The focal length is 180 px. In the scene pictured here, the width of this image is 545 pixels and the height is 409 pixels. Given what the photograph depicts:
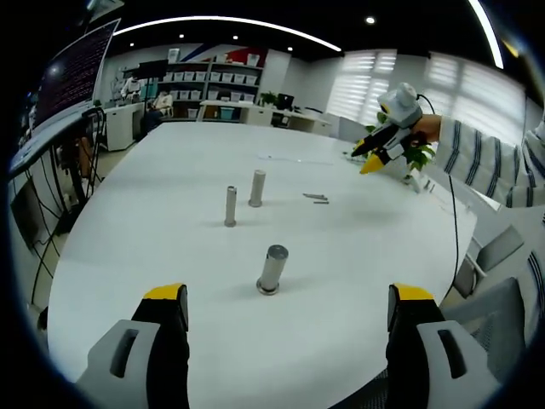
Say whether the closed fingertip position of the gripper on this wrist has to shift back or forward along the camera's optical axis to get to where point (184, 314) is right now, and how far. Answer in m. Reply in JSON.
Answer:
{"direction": "back", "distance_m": 0.039}

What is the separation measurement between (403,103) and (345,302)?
1.090 ft

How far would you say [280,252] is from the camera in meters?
0.165

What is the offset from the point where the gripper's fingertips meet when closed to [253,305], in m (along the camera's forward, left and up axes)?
(0.060, 0.038, -0.048)

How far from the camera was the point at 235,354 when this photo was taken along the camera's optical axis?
0.408 ft

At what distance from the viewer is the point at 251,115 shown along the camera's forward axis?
8.437 ft

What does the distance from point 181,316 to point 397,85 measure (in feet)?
11.370

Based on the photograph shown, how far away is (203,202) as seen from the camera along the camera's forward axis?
302 mm

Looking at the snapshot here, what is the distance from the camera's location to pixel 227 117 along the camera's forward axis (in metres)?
4.274

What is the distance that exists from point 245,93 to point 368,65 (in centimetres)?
330.0

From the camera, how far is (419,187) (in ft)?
2.418

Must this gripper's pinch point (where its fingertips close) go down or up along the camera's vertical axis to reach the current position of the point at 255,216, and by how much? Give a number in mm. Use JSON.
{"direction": "up", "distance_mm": 45}

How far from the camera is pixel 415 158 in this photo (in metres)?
0.692

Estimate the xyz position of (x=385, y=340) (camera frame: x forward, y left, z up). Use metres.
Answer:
(0.154, -0.126, -0.166)

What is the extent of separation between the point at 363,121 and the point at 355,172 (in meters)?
2.942

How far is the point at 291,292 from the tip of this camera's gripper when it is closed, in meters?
0.094

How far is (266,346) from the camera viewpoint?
139mm

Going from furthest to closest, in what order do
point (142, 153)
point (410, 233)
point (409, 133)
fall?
point (142, 153)
point (410, 233)
point (409, 133)

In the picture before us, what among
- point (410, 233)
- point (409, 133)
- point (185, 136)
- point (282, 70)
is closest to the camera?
point (409, 133)

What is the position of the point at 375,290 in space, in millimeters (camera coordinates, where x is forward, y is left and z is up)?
(223, -133, -121)

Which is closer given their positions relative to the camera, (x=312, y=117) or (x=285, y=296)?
(x=285, y=296)

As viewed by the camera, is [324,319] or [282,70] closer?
[324,319]

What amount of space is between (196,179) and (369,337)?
1.378ft

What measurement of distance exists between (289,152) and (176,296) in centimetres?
64.2

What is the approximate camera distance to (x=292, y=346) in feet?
0.470

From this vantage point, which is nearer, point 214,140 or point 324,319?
point 324,319

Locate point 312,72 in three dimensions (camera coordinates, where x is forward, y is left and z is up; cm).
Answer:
(419.9, -83.1, 404.2)
